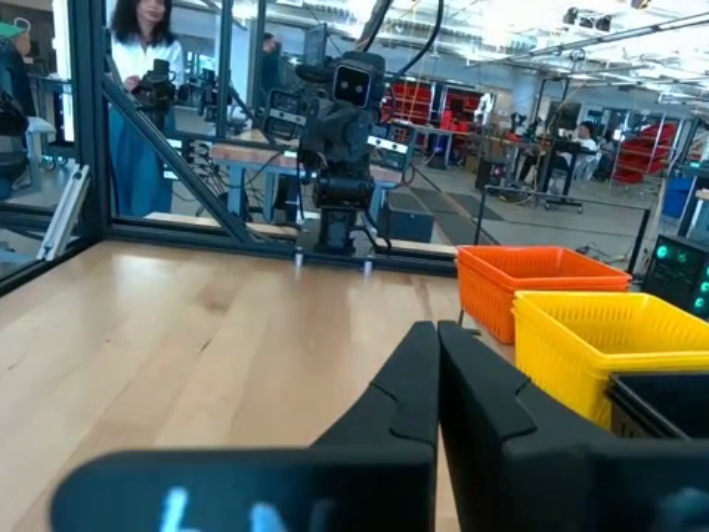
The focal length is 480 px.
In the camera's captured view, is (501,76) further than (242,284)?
Yes

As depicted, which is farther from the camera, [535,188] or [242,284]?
[535,188]

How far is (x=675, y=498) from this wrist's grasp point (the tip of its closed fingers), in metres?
0.076

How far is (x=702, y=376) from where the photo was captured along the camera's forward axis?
306mm

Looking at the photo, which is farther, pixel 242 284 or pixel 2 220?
pixel 2 220

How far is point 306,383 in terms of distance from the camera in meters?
0.447

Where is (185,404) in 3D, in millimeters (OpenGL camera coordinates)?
(-136, -112, -399)

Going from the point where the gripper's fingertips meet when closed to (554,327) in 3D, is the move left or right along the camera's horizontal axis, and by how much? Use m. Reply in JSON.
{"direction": "right", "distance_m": 0.129}

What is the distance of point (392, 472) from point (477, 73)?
5.158 m

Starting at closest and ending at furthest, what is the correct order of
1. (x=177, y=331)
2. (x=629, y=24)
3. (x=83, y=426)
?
(x=83, y=426) → (x=177, y=331) → (x=629, y=24)

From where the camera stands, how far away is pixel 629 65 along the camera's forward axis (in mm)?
4508

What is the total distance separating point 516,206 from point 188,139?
3634mm

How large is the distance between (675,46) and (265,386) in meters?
5.593

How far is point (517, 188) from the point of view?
4.688 meters

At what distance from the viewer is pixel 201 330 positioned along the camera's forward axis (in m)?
0.520

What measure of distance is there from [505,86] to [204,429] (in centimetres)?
500.0

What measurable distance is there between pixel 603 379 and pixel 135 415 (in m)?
0.344

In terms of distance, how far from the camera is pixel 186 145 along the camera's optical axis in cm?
215.0

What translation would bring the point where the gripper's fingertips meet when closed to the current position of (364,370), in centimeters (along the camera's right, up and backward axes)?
(-0.9, -8.6, -37.2)

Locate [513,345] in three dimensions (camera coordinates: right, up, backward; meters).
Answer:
(0.156, -0.077, -0.453)

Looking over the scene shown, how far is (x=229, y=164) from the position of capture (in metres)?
2.115

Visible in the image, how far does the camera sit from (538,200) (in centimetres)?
476.6

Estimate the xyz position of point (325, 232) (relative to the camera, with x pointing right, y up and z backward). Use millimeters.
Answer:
(-44, 54, -780)

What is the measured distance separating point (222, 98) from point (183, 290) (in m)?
1.924

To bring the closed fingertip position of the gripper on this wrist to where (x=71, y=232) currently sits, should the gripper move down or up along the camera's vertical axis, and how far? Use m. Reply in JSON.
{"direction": "up", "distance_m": 0.068}

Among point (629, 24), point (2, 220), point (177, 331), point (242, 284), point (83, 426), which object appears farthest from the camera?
point (629, 24)

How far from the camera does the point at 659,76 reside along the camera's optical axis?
4511 millimetres
